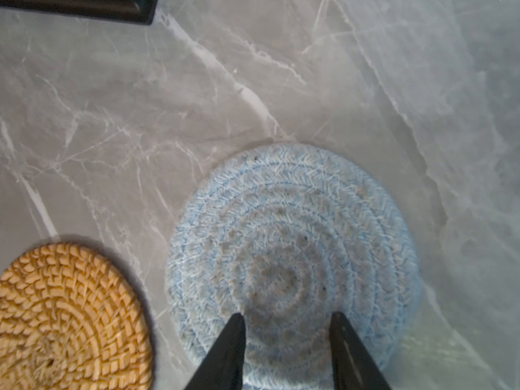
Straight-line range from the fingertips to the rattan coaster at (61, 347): 12.1 cm.
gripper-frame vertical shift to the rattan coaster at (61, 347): Down 3.4 cm.
